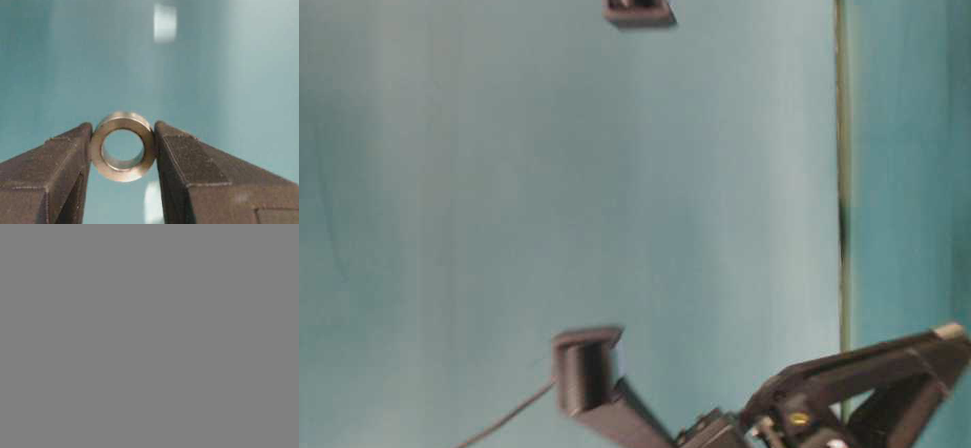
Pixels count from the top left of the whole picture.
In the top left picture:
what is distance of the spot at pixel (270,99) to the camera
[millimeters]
234 mm
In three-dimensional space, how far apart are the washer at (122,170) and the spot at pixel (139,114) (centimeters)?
6.8 cm
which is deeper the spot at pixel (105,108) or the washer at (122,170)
The spot at pixel (105,108)
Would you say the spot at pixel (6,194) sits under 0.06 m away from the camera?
No
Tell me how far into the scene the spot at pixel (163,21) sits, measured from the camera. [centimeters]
23.1 cm
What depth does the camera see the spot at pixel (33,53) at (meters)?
0.224 m
